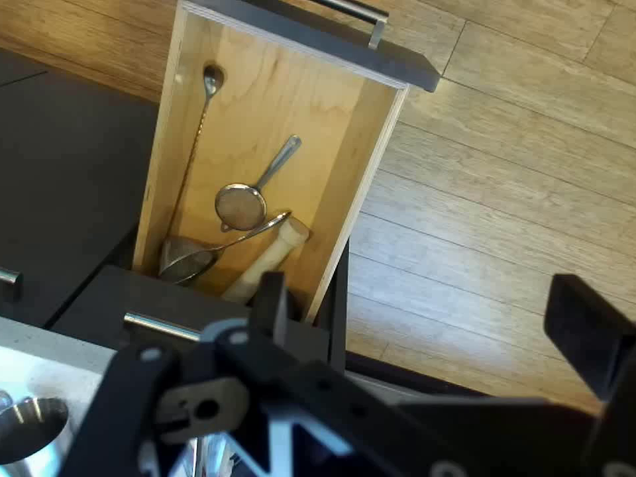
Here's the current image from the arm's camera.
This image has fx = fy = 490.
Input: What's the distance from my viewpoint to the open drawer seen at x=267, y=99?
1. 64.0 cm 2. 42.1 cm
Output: 1. 64.0 cm
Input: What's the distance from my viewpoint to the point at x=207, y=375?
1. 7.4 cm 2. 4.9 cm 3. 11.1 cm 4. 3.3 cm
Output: 3. 11.1 cm
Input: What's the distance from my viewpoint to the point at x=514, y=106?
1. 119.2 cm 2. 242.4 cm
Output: 1. 119.2 cm
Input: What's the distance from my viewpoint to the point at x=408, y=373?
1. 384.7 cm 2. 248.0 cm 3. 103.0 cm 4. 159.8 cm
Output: 4. 159.8 cm
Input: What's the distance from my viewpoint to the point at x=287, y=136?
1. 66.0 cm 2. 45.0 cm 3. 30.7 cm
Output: 1. 66.0 cm
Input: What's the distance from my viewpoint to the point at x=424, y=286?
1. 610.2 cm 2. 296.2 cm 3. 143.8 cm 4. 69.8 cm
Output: 3. 143.8 cm
